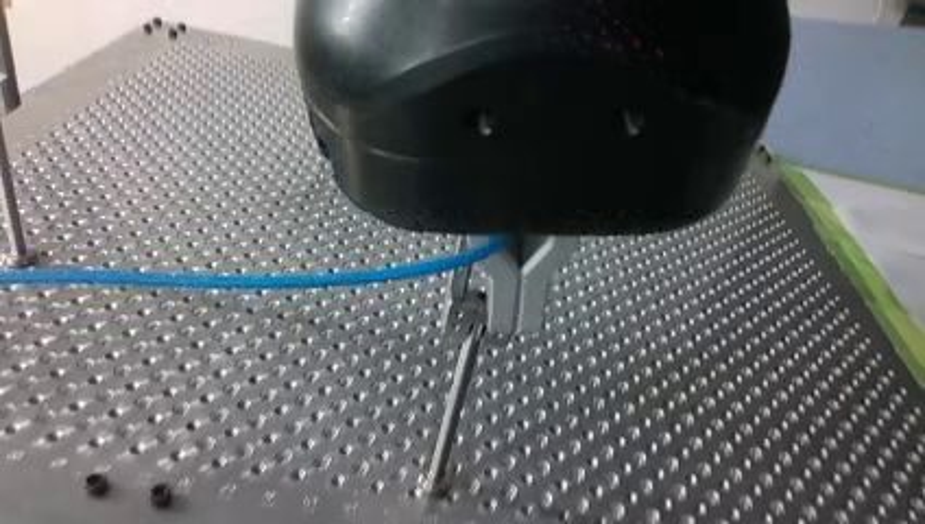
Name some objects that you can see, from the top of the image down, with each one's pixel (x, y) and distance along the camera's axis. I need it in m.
metal post: [9, 92], 0.362 m
metal post: [16, 254], 0.424 m
metal post: [465, 367], 0.307 m
black screw: [97, 485], 0.307 m
black screw: [160, 494], 0.312 m

